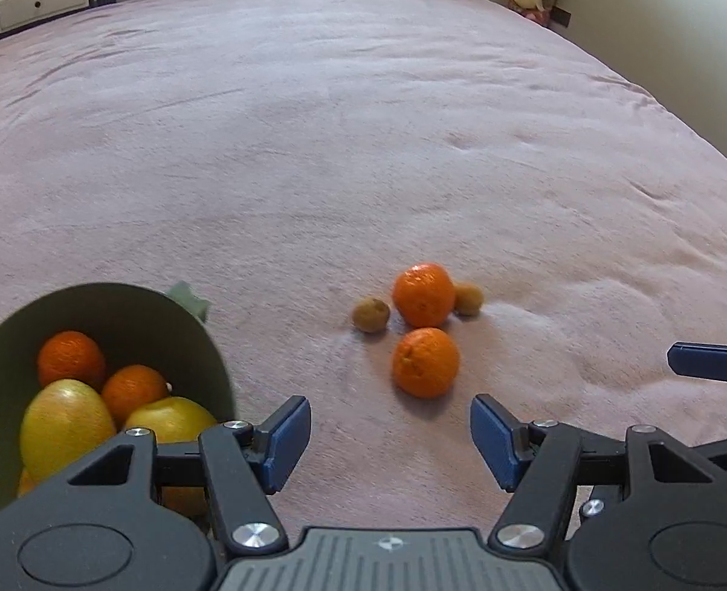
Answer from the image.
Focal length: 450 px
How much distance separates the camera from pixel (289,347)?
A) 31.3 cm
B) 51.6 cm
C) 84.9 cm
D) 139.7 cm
A
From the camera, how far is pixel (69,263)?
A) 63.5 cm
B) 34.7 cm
B
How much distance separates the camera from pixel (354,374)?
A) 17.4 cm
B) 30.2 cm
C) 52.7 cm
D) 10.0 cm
B
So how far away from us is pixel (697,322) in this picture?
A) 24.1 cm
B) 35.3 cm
B
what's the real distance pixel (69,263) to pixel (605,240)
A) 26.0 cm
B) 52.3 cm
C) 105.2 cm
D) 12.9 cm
B
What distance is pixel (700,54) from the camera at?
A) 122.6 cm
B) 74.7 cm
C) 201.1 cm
A
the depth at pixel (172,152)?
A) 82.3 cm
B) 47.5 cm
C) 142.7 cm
B
